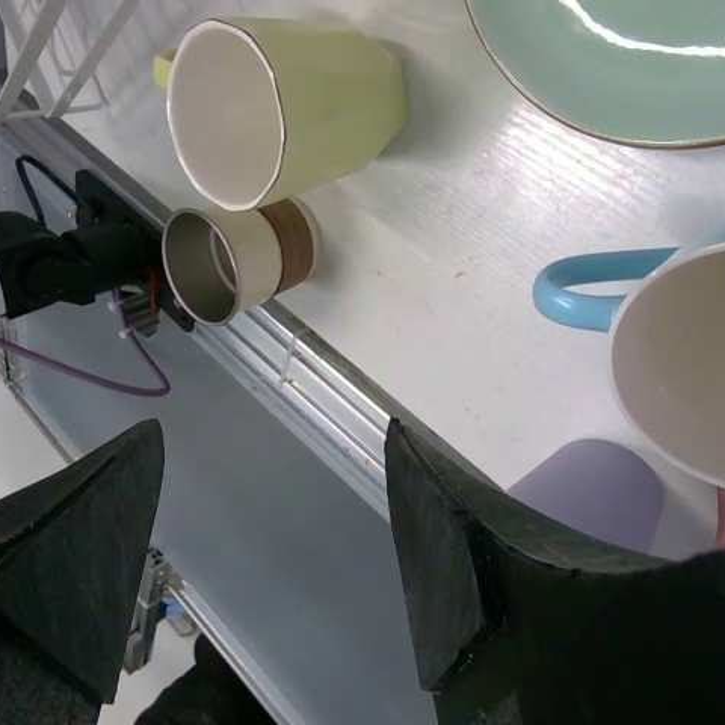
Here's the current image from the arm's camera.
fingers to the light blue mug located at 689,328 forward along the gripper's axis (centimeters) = 6.9
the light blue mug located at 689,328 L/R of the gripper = right
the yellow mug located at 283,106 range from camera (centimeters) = 24.7
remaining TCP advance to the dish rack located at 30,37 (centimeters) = 30.7
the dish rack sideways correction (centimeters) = 16.0 left
